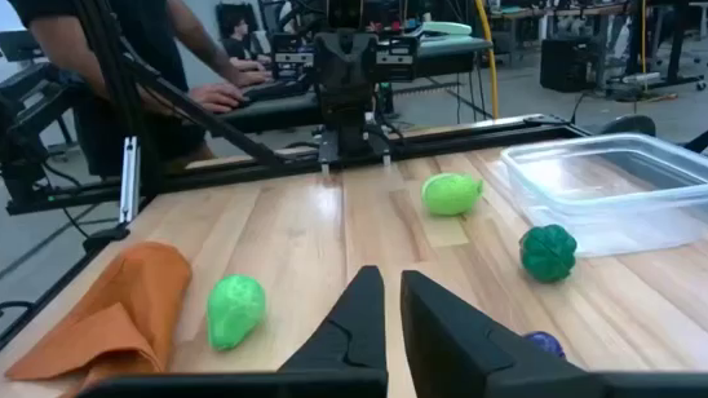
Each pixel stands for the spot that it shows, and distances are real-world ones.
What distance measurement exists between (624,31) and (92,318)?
5066 millimetres

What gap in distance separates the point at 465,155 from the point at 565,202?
0.36m

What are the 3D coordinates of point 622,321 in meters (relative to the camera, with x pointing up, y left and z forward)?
(-0.094, -0.207, 0.323)

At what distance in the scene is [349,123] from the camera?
0.73 m

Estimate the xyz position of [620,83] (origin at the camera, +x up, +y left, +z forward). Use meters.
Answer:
(1.073, -2.479, 3.978)

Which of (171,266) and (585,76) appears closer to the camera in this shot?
(171,266)

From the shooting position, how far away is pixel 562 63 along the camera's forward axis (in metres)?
4.33

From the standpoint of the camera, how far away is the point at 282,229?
550 mm

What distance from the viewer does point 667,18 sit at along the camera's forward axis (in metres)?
3.93

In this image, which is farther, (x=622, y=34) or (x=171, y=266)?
(x=622, y=34)

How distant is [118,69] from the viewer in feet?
2.17

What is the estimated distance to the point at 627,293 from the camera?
1.153 feet

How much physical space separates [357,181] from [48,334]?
444mm

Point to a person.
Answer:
(164, 34)

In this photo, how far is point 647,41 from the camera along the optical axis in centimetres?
402.1

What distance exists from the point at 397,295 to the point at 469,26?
3.560 ft

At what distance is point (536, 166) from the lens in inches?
22.43

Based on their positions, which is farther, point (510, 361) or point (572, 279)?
point (572, 279)
